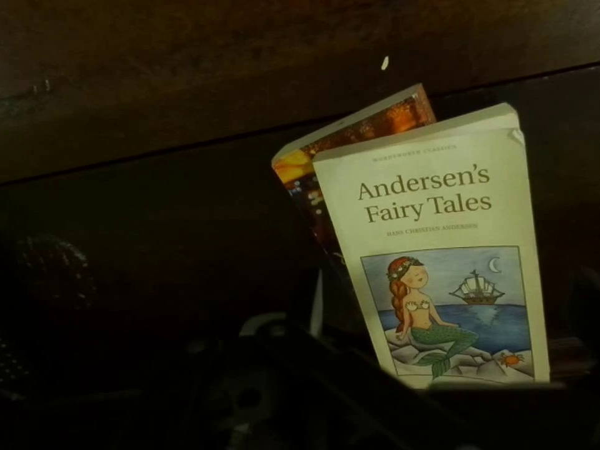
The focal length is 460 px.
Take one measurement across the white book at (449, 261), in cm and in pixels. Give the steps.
Real size ≈ 12.5 cm
Endpoints: (353, 287), (535, 239)
Apparent size = √((535 - 353)² + (287 - 239)²) = 188 px
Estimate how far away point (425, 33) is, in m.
0.294
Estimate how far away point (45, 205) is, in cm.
37.1
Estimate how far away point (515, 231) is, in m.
0.279
